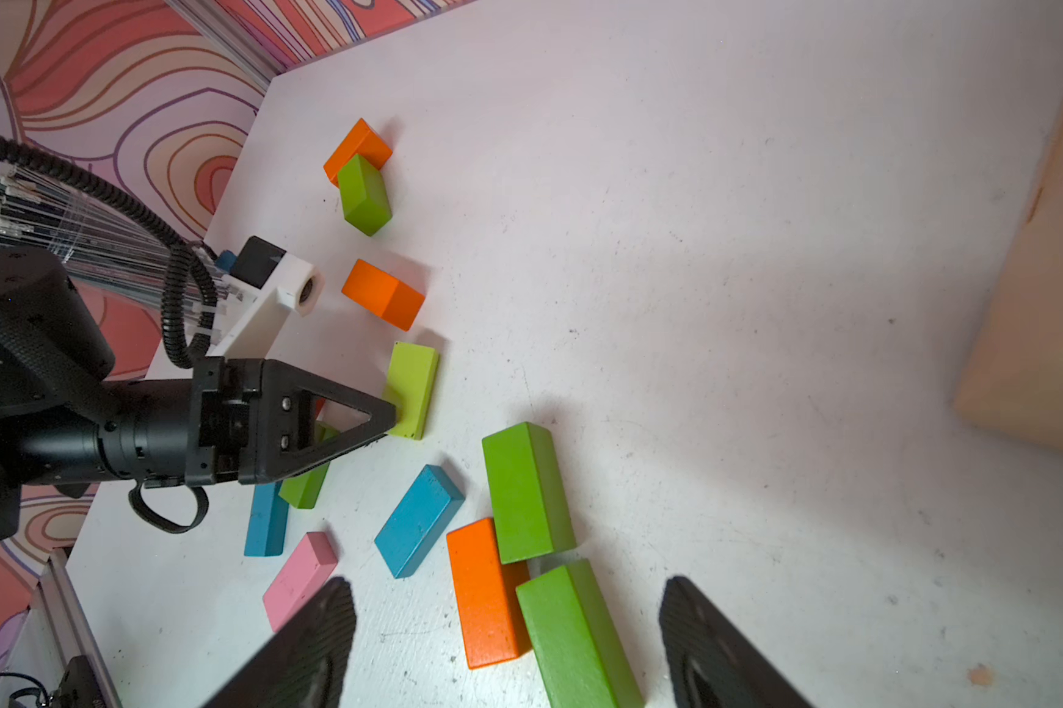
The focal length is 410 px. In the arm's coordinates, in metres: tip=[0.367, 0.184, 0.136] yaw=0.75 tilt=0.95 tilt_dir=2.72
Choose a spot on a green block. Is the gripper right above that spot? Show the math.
Green block: at (533, 520)
Where the gripper would land: (637, 571)
Gap right in the picture ≈ -0.041 m
Gap up in the picture ≈ 0.020 m
Picture right, in the arm's axes = (cos(yaw), sin(yaw)) = (cos(0.75), sin(0.75)) = (0.732, 0.682)
Picture up, in the arm's axes = (-sin(yaw), cos(yaw)) = (-0.682, 0.732)
Move = gap right * picture right + gap up * picture up = -0.041 * (0.732, 0.682) + 0.020 * (-0.682, 0.732) = (-0.044, -0.013) m
Goal = tip + move = (0.367, 0.184) + (-0.044, -0.013) = (0.323, 0.171) m
Distance to move = sqrt((-0.044)^2 + (-0.013)^2) = 0.046 m
Lined up (within 0.02 m)? 0.046 >= 0.02, so no
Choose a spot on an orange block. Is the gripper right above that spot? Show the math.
Orange block: at (496, 639)
Where the gripper would land: (637, 571)
Gap right in the picture ≈ -0.062 m
Gap up in the picture ≈ -0.028 m
Picture right, in the arm's axes = (cos(yaw), sin(yaw)) = (cos(0.75), sin(0.75)) = (0.732, 0.682)
Picture up, in the arm's axes = (-sin(yaw), cos(yaw)) = (-0.682, 0.732)
Move = gap right * picture right + gap up * picture up = -0.062 * (0.732, 0.682) + (-0.028) * (-0.682, 0.732) = (-0.026, -0.063) m
Goal = tip + move = (0.367, 0.184) + (-0.026, -0.063) = (0.341, 0.121) m
Distance to move = sqrt((-0.026)^2 + (-0.063)^2) = 0.068 m
Lined up (within 0.02 m)? 0.068 >= 0.02, so no
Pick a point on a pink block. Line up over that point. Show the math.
Pink block: at (309, 566)
Where the gripper would land: (637, 571)
Gap right in the picture ≈ -0.225 m
Gap up in the picture ≈ -0.005 m
Picture right, in the arm's axes = (cos(yaw), sin(yaw)) = (cos(0.75), sin(0.75)) = (0.732, 0.682)
Picture up, in the arm's axes = (-sin(yaw), cos(yaw)) = (-0.682, 0.732)
Move = gap right * picture right + gap up * picture up = -0.225 * (0.732, 0.682) + (-0.005) * (-0.682, 0.732) = (-0.161, -0.157) m
Goal = tip + move = (0.367, 0.184) + (-0.161, -0.157) = (0.206, 0.027) m
Distance to move = sqrt((-0.161)^2 + (-0.157)^2) = 0.225 m
Lined up already (within 0.02 m)? 0.225 >= 0.02, so no
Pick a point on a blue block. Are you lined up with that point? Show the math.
Blue block: at (431, 502)
Where the gripper would land: (637, 571)
Gap right in the picture ≈ -0.119 m
Gap up in the picture ≈ 0.033 m
Picture right, in the arm's axes = (cos(yaw), sin(yaw)) = (cos(0.75), sin(0.75)) = (0.732, 0.682)
Picture up, in the arm's axes = (-sin(yaw), cos(yaw)) = (-0.682, 0.732)
Move = gap right * picture right + gap up * picture up = -0.119 * (0.732, 0.682) + 0.033 * (-0.682, 0.732) = (-0.110, -0.057) m
Goal = tip + move = (0.367, 0.184) + (-0.110, -0.057) = (0.257, 0.127) m
Distance to move = sqrt((-0.110)^2 + (-0.057)^2) = 0.124 m
Lined up (within 0.02 m)? 0.124 >= 0.02, so no
